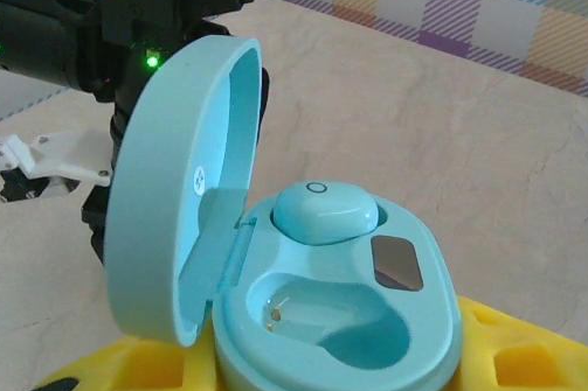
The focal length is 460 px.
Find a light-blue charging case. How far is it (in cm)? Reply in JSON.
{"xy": [334, 314], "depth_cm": 7.4}
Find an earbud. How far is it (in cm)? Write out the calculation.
Pixel: (316, 213)
Edge pixels: (274, 213), (378, 213)
Span in pixels = 378 − 274 = 104 px
True span ≈ 2.1 cm
Depth = focal length × true span / span in pixels = 460 × 2.1 / 104 = 9.3 cm
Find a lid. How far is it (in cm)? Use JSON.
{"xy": [184, 168], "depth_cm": 5.3}
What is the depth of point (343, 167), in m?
0.48
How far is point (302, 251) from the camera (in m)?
0.08
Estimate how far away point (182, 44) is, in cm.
22.9
